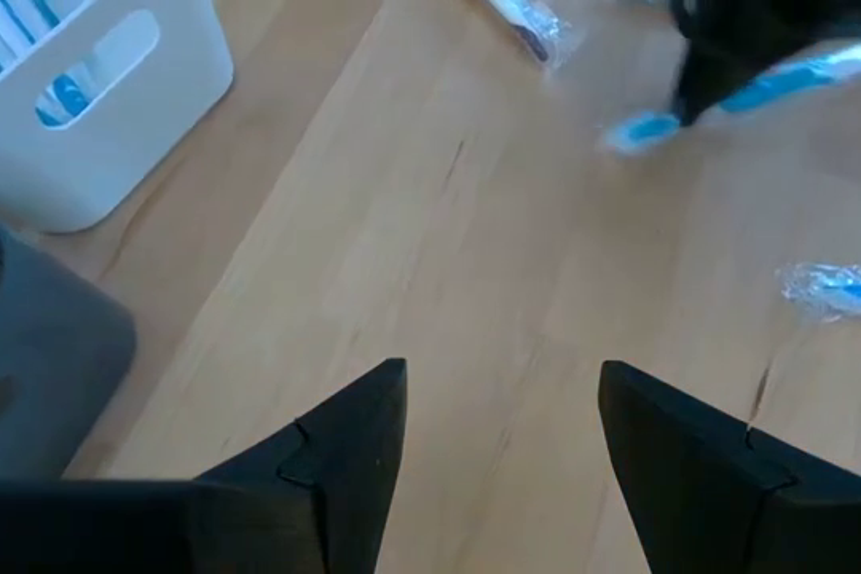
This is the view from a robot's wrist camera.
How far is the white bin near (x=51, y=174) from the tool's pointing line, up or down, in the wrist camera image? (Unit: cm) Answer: 3.1 cm up.
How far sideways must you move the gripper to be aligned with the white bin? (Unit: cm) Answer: 16.6 cm to the left.
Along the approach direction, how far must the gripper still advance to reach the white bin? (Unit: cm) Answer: 10.3 cm.
